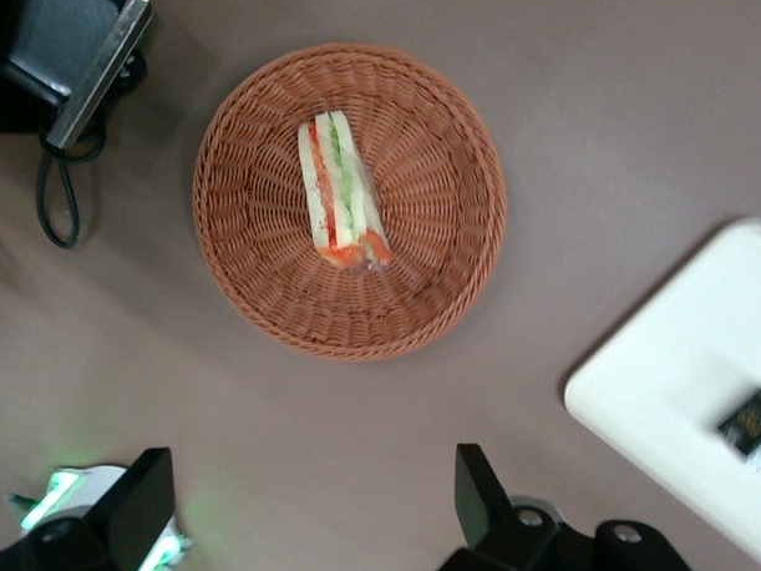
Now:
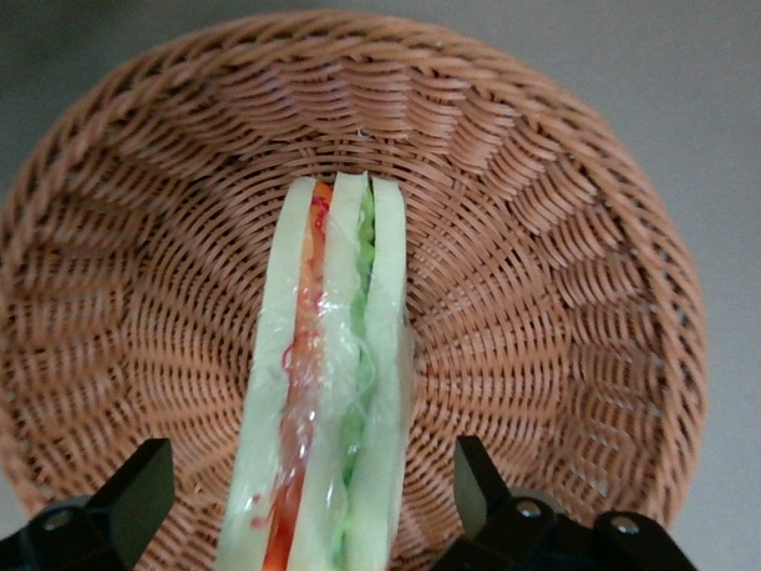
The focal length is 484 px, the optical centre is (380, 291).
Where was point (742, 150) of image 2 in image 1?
[492, 35]
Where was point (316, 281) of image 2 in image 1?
[319, 157]
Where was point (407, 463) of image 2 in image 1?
[398, 242]
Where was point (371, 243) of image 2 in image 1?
[336, 137]
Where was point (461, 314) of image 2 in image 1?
[392, 158]
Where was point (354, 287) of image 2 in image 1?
[333, 153]
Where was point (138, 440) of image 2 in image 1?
[274, 278]
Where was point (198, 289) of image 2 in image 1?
[276, 194]
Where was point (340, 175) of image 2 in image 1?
[316, 116]
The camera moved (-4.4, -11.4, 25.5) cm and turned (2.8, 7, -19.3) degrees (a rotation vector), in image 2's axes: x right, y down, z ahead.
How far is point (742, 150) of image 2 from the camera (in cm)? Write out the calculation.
Same point in image 1: (492, 35)
Lens distortion: small
With the camera's turn undone = (492, 35) rotated by (-2.8, -7, 19.3) degrees = (500, 110)
Disparity in x = 500 - 742 = -242 px
Pixels from centre = 500 - 380 = 120 px
Depth = (focal length · move right - pixels from centre · move ahead) / disparity = (484 · (-4.4) - 120 · 25.5) / (-242) = (-2129.6 - 3060) / (-242) = -5189.6 / (-242) = 21.4 cm
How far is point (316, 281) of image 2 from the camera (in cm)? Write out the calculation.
Same point in image 1: (319, 157)
Lens distortion: small
With the camera's turn undone = (319, 157) rotated by (-2.8, -7, 19.3) degrees = (305, 157)
Disparity in y = 157 - 281 = -124 px
Pixels from centre = 157 - 291 = -134 px
Depth = (focal length · move down - pixels from centre · move ahead) / disparity = (484 · (-11.4) - (-134) · 25.5) / (-124) = (-5517.6 - (-3417)) / (-124) = -2100.6 / (-124) = 16.9 cm
